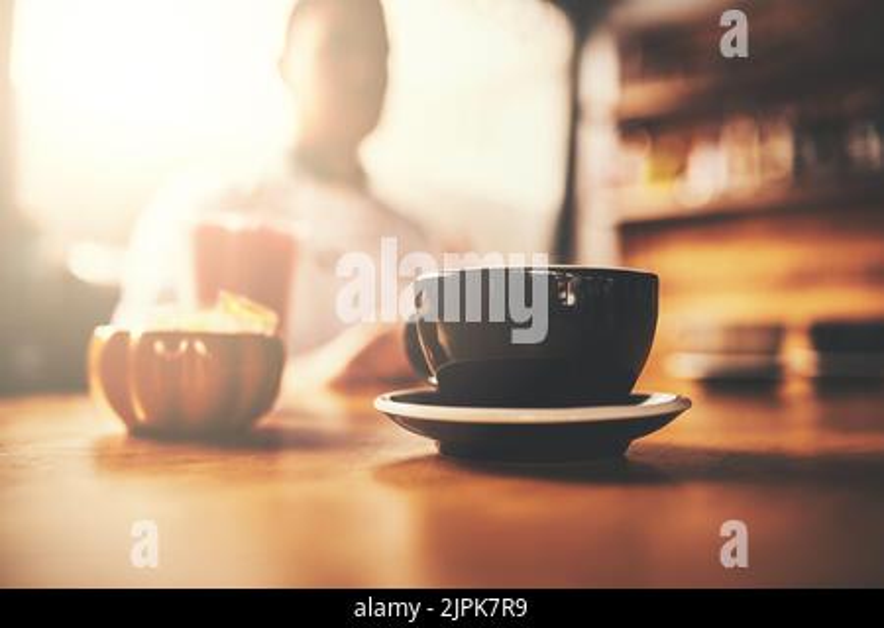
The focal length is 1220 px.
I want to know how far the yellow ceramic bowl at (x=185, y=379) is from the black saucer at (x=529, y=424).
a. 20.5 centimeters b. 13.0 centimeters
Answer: a
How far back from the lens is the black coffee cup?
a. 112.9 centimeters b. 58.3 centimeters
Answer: b
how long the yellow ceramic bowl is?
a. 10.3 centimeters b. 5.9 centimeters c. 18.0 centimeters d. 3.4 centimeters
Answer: a
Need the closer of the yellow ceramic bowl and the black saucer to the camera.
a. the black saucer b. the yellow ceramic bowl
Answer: a
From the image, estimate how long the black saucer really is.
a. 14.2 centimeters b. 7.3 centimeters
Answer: a
